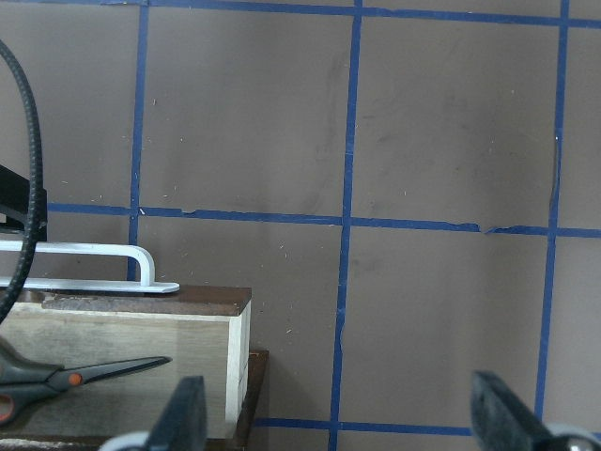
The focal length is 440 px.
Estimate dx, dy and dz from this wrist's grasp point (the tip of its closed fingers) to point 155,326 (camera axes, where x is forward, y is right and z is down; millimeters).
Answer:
(200, -133, 25)

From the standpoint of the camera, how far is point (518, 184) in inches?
19.78

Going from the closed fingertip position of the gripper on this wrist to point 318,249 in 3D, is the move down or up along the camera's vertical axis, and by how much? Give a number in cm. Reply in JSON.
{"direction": "up", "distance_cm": 3.2}

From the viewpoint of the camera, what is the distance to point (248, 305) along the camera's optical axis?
0.36 m

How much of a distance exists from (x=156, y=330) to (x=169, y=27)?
341 millimetres

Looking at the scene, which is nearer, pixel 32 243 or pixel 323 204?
pixel 32 243

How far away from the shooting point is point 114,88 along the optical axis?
49.7 centimetres

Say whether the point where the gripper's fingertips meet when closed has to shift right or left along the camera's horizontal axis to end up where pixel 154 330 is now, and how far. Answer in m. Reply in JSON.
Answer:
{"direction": "left", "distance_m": 0.134}

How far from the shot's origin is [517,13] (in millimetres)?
496

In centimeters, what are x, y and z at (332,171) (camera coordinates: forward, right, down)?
(50.1, 3.6, -6.4)

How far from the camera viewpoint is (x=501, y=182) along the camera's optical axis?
50.2 cm

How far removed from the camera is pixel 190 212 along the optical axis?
1.647ft

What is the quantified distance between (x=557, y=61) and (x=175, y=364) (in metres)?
0.52

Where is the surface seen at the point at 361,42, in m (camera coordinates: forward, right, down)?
(0.496, 0.068, -0.210)

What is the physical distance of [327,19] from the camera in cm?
49.5

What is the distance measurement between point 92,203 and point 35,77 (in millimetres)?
157

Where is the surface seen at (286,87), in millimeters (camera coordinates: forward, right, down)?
(498, -17, -159)

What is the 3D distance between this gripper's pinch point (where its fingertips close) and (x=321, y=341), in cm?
35.5

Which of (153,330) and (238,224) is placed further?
(238,224)

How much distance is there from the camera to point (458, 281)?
19.92 inches

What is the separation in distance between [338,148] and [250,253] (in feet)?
0.52

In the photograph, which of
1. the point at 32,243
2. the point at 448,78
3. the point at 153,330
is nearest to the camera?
the point at 32,243

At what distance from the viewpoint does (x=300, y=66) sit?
1.630 feet

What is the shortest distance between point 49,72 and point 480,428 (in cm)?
55.2

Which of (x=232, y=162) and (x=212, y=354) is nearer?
(x=212, y=354)

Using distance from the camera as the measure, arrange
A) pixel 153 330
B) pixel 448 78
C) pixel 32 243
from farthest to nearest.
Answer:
pixel 448 78 → pixel 153 330 → pixel 32 243

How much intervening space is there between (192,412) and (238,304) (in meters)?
0.21
